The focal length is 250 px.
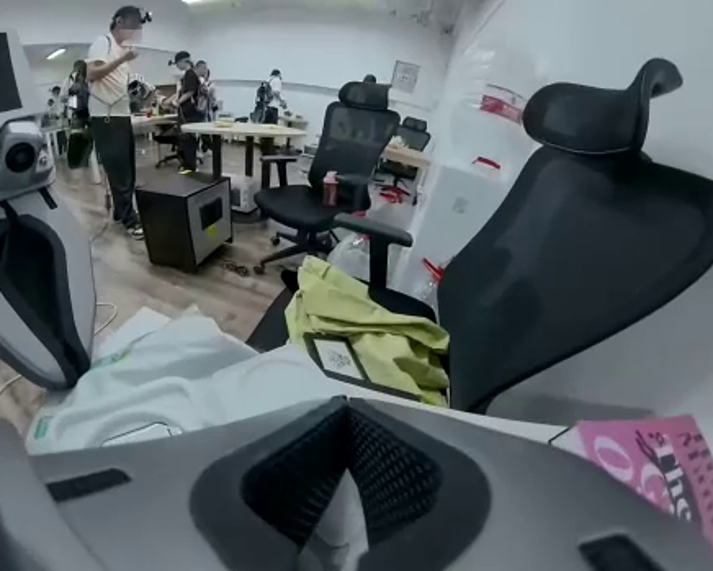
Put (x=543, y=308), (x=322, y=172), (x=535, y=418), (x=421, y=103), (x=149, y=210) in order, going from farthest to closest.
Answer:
(x=421, y=103), (x=322, y=172), (x=149, y=210), (x=535, y=418), (x=543, y=308)

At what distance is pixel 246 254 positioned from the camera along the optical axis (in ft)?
5.338

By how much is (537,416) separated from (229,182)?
70.39 inches

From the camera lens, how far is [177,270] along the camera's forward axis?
1.333 metres

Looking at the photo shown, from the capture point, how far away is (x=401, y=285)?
1.047 m

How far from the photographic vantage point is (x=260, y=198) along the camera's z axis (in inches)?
50.93

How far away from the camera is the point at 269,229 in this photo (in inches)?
77.45

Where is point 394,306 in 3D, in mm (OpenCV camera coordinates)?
(119, 66, 760)

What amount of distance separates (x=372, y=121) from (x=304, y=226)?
29.94 inches

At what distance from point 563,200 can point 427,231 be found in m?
0.598

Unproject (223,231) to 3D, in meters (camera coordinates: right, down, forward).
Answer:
(-0.882, -0.359, 1.499)

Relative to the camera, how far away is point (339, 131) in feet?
4.602

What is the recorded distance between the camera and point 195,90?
2270mm

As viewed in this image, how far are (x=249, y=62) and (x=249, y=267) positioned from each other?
5479 mm

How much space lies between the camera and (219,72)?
4109 millimetres

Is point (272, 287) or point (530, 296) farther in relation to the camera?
point (272, 287)

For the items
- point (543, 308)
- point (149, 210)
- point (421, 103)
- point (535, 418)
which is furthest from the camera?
point (421, 103)

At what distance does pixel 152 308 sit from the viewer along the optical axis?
1.071 meters

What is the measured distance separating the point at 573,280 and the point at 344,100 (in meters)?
1.585

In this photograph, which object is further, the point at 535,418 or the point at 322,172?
the point at 322,172

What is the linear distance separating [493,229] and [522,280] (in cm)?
21.3

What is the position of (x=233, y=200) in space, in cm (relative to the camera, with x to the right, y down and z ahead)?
(-112.3, -77.8, 204.7)

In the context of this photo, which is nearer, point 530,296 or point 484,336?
point 530,296
